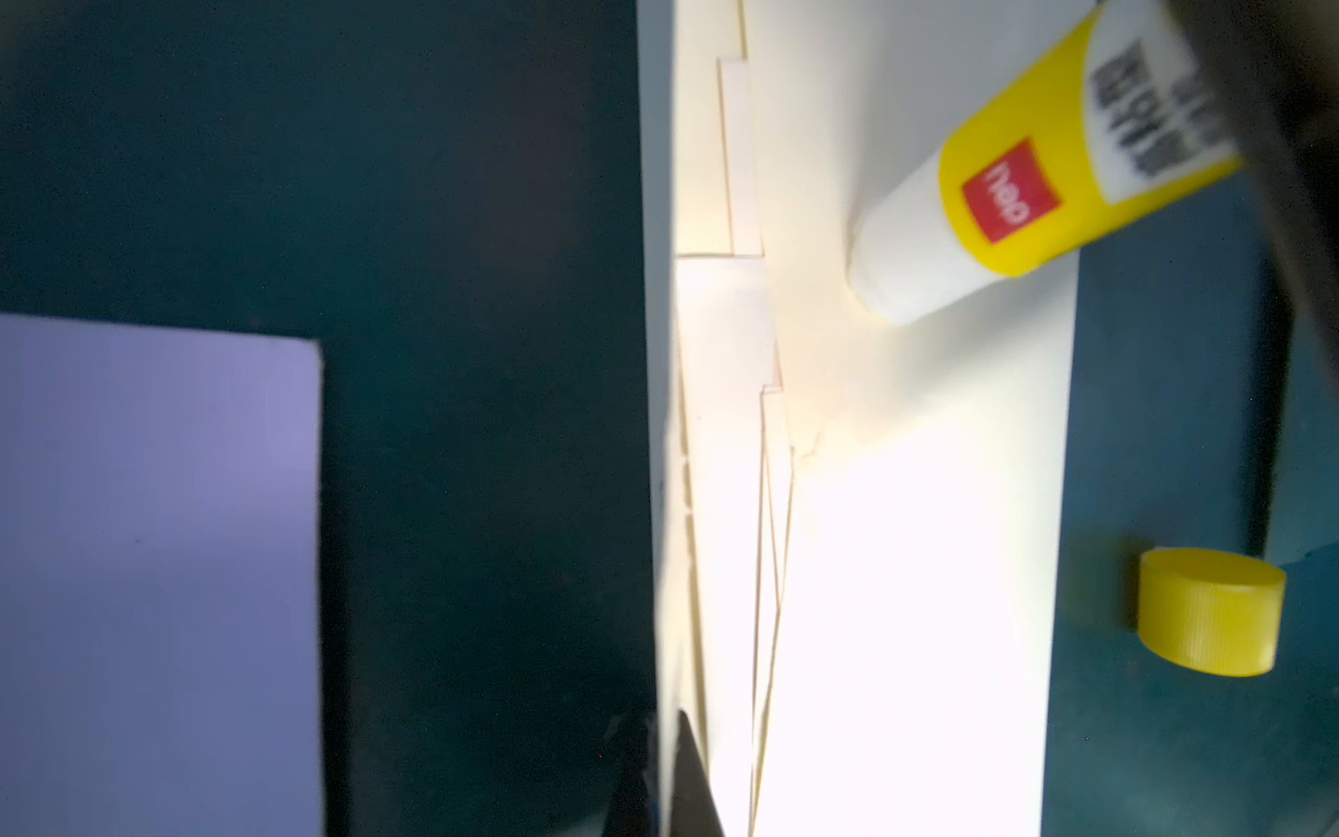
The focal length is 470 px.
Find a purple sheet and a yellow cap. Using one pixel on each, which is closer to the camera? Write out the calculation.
Purple sheet: at (144, 580), depth: about 7.0 cm
Yellow cap: at (1208, 612), depth: about 12.1 cm
Comparison: 7.0 < 12.1
Answer: purple sheet
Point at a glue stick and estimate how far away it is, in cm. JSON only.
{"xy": [1016, 183], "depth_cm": 6.9}
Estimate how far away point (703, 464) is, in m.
0.09
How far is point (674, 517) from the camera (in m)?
0.09
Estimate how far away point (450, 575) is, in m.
0.08
